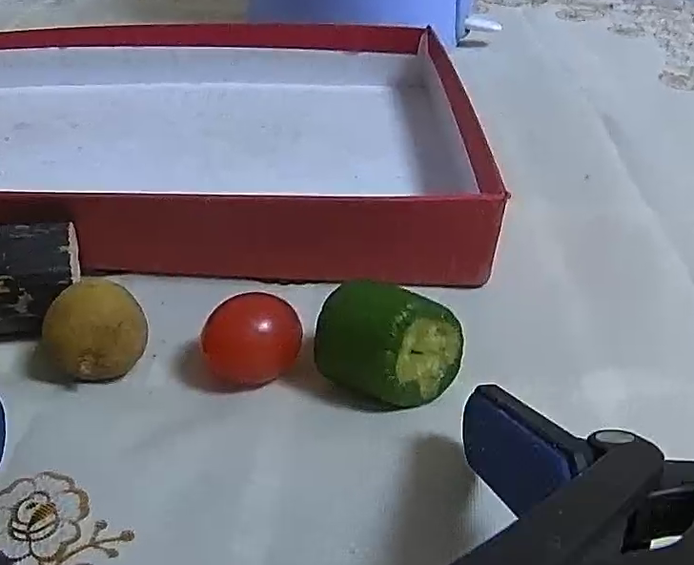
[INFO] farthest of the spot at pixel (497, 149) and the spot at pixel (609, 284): The spot at pixel (497, 149).
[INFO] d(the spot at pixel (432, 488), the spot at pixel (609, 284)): 11 centimetres.
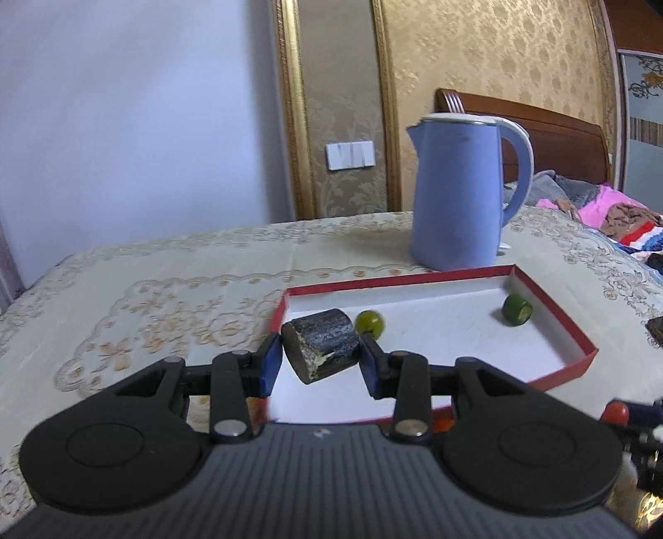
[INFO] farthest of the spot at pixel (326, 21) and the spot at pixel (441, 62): The spot at pixel (441, 62).
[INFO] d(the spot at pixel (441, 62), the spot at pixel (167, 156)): 114 centimetres.
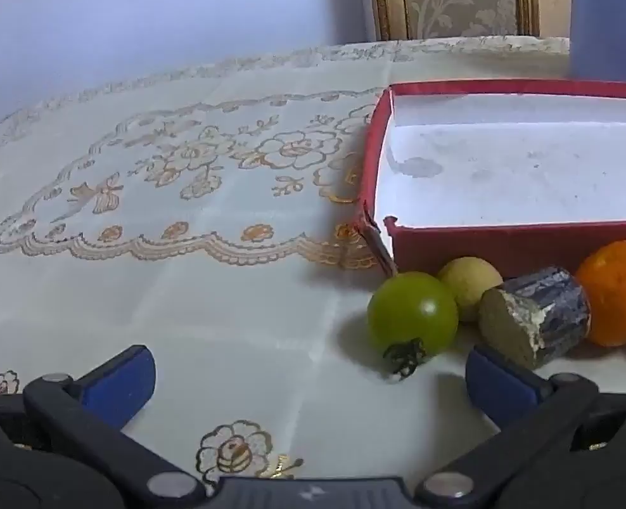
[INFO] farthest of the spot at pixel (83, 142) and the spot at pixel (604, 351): The spot at pixel (83, 142).
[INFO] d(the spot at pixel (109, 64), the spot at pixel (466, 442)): 111 centimetres.
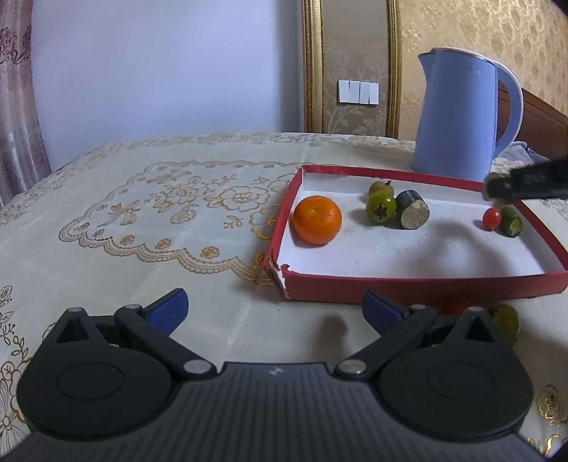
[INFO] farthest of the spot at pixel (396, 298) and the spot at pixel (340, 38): The spot at pixel (340, 38).
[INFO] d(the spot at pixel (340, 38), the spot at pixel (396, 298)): 98 centimetres.
